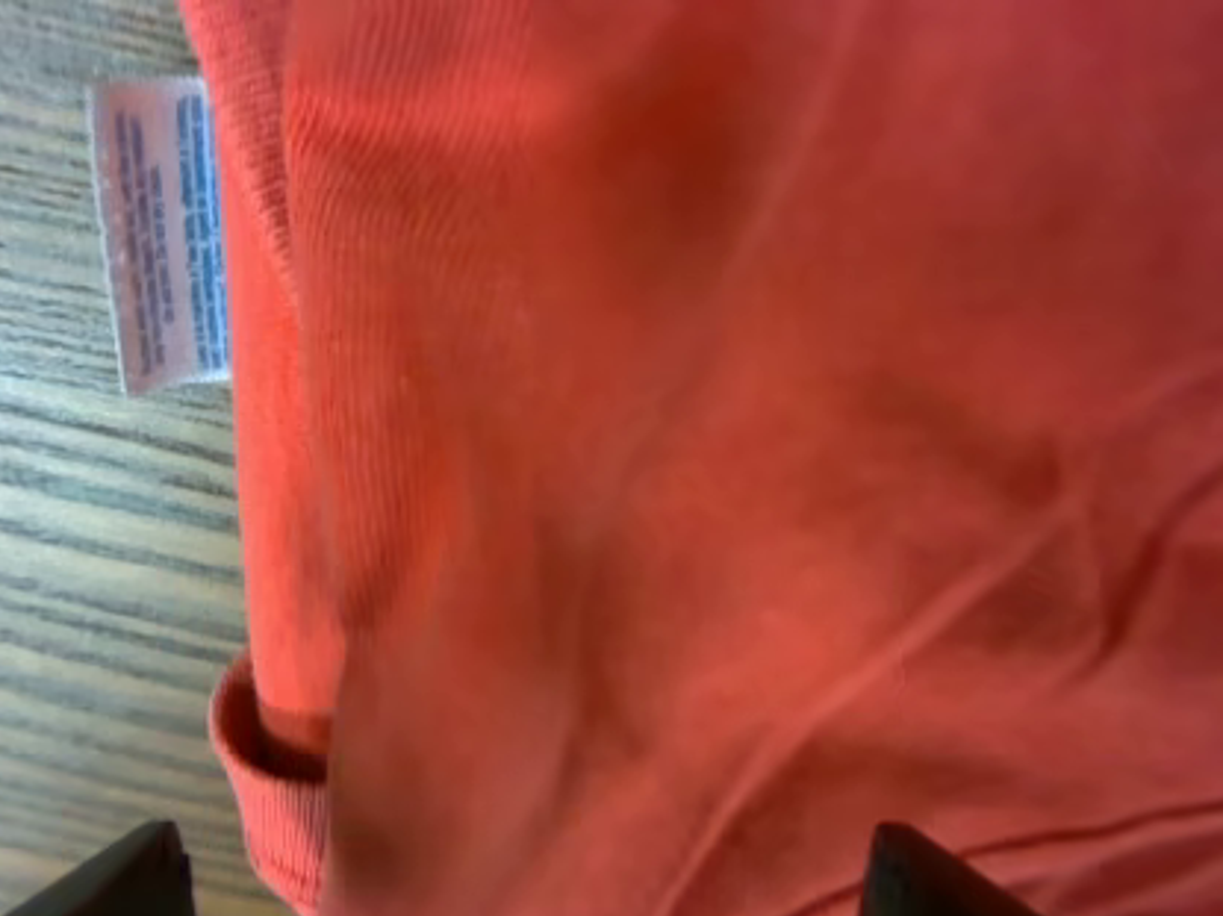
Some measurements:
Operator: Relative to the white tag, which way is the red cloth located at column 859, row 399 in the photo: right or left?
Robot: right
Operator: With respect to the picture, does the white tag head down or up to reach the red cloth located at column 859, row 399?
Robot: down
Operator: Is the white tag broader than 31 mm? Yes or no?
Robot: no
